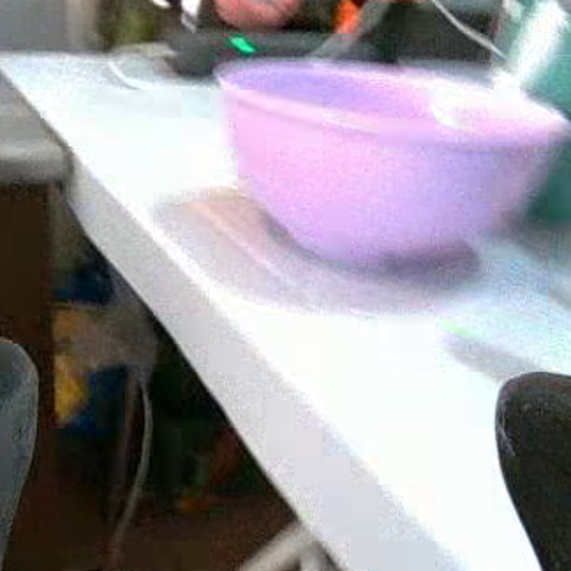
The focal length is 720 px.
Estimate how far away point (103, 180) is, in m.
0.392
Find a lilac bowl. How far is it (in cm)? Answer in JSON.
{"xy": [379, 163], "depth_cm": 26.0}
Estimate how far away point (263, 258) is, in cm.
31.4
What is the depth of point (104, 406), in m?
0.866
